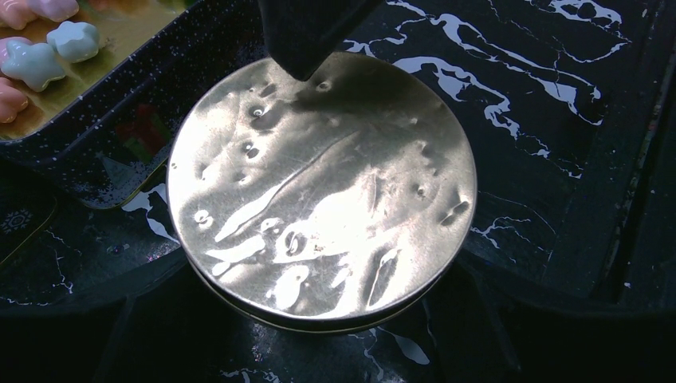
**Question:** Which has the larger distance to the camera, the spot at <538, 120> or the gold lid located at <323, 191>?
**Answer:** The spot at <538, 120>

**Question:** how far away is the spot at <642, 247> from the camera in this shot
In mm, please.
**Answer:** ~158 mm

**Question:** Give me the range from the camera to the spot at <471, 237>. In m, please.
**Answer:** ~0.155 m

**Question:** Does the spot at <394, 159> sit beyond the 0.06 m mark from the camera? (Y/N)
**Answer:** Y

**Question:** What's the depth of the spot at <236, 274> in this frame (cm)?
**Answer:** ~7.9 cm

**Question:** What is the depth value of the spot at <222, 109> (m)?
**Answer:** ~0.097 m

